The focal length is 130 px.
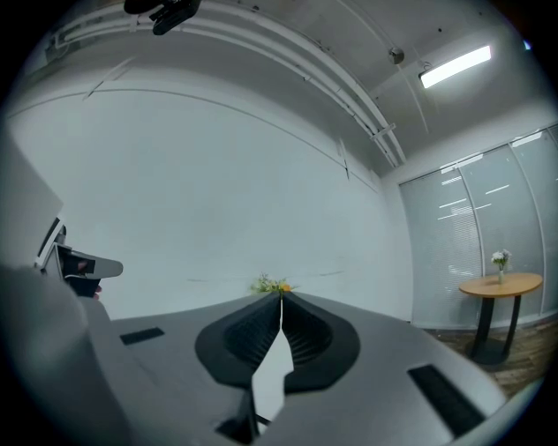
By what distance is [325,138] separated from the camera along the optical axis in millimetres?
1351

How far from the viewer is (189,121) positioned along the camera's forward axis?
600 millimetres

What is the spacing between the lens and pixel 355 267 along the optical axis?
3.452ft

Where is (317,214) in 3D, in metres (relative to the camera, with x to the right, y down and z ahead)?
(0.277, -0.061, 0.939)

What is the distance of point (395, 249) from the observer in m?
1.710

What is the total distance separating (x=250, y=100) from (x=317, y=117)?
0.960m

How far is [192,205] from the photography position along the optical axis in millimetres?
540

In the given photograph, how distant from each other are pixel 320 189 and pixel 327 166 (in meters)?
0.348

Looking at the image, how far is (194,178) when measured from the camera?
0.569 meters

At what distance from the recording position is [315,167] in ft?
3.531

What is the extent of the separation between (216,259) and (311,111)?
1928 mm

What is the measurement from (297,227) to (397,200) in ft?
7.169

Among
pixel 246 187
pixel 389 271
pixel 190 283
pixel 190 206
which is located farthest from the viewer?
pixel 389 271

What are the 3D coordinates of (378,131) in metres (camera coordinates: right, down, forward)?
(1.370, -1.270, 1.378)

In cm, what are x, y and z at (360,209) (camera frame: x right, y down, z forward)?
(90.5, -15.3, 134.2)

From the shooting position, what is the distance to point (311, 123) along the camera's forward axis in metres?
1.287

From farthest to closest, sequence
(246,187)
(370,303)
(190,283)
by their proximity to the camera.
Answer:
(370,303), (246,187), (190,283)

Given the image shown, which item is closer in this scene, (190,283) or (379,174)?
(190,283)

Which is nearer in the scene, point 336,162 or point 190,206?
point 190,206

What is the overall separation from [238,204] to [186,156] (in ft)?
1.235

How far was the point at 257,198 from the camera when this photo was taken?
72.0 centimetres

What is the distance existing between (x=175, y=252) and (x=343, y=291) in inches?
43.98

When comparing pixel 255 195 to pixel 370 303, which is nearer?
pixel 255 195
